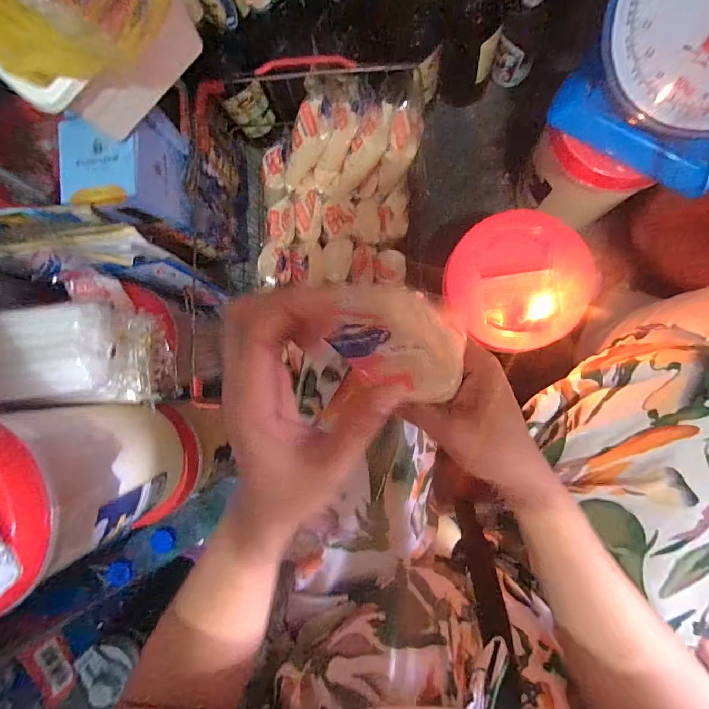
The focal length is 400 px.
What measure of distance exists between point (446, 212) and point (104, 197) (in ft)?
1.746

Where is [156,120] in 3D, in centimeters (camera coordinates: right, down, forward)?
(-24.0, -28.4, 48.1)

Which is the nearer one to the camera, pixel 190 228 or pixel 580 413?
pixel 580 413

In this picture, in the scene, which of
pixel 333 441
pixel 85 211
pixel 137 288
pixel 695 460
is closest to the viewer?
pixel 333 441

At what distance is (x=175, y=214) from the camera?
20.56 inches

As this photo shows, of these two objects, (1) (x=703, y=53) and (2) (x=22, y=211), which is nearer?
(1) (x=703, y=53)

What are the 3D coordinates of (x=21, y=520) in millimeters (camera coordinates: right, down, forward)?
(-238, 119, 283)

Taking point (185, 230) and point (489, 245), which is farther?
point (185, 230)

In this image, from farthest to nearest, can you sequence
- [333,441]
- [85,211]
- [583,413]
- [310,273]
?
[310,273] > [85,211] > [583,413] > [333,441]

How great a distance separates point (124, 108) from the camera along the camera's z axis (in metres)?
0.410

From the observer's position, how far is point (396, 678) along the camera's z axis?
0.901 ft

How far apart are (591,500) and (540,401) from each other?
100 mm

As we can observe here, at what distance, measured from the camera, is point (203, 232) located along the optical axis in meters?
0.599

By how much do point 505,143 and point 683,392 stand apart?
21.03 inches

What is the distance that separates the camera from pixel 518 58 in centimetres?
62.9

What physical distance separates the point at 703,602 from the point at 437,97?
29.16 inches

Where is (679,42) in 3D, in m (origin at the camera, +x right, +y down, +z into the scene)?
(0.300, -0.288, 0.366)

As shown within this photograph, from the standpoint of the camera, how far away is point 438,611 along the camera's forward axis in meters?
0.312

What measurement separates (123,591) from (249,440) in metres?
0.562

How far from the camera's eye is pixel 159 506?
49.7 cm

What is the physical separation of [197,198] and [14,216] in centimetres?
21.4

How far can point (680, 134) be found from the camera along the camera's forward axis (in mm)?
410

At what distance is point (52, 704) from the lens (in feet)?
1.578
